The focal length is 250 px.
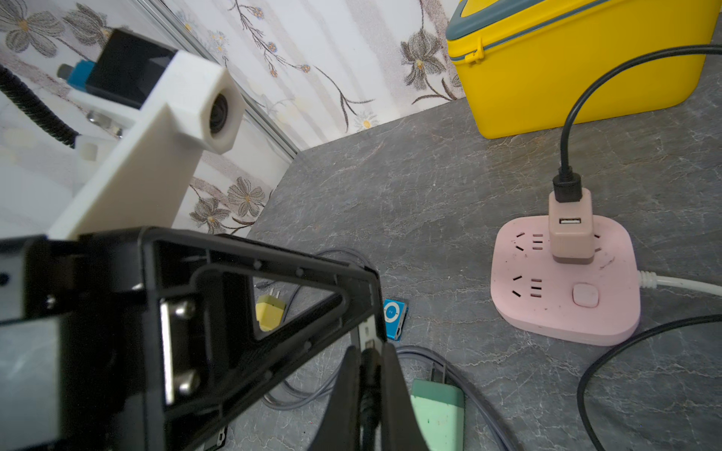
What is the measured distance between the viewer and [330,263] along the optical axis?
9.9 centimetres

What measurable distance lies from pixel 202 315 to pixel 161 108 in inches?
2.67

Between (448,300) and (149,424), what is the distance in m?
0.26

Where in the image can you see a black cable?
[367, 390]

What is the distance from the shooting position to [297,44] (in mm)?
561

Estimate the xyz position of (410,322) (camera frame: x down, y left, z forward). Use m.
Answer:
(0.109, -0.050, 0.288)

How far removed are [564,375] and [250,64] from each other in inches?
31.34

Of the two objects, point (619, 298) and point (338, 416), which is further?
point (619, 298)

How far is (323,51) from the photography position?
1.814 feet

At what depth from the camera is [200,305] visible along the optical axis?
0.08m

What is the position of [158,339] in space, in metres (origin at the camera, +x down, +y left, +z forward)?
(0.030, 0.055, 0.068)

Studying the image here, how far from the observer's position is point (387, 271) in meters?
0.34

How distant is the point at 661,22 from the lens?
0.21 metres

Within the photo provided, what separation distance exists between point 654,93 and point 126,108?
41.4 centimetres

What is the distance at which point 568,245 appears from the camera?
0.19 m

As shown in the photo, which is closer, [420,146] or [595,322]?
[595,322]

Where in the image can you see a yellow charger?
[269,314]

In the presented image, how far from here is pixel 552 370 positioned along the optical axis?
0.653 feet
